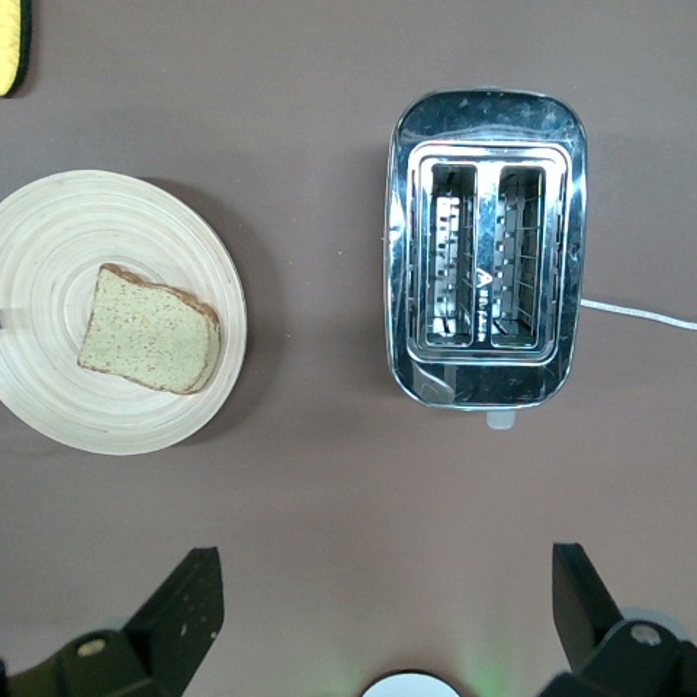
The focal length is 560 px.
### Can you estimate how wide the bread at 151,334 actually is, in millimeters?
148 millimeters

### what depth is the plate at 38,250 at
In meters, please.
0.602 meters

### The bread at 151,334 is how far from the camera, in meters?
0.603 meters

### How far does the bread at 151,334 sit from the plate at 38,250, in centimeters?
15.4 centimeters

